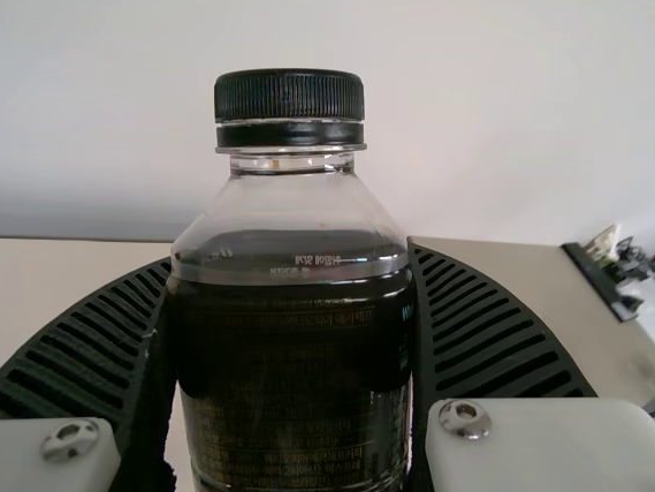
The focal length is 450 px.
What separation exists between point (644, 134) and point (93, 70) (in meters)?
0.904

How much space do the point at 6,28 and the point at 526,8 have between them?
57.0 centimetres

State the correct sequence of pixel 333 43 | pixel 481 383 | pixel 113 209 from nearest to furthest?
pixel 481 383 < pixel 333 43 < pixel 113 209

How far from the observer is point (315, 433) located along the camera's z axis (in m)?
0.097

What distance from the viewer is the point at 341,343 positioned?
94 millimetres

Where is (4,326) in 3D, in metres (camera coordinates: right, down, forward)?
(-0.338, 0.084, 0.469)

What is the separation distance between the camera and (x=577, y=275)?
1.117 meters

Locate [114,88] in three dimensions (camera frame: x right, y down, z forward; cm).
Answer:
(-24.3, -18.0, 51.2)

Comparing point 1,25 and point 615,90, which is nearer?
point 1,25

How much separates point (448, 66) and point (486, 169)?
0.837 feet

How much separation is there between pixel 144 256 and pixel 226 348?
0.568 metres

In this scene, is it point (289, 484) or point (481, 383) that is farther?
point (289, 484)

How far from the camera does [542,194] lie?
901mm

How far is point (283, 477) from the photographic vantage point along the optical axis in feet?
0.324

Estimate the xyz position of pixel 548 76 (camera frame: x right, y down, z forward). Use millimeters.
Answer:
(317, -243, 634)

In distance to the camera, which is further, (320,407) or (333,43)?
(333,43)

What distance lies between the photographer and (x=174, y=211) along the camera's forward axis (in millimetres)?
698

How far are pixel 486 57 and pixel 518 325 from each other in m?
0.588

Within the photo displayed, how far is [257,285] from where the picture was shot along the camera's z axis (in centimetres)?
9.1

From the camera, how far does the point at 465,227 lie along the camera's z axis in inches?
37.01

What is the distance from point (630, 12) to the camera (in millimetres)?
577

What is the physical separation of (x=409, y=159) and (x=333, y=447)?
0.664 meters

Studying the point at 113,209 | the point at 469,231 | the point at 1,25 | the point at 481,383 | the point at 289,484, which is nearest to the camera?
the point at 481,383
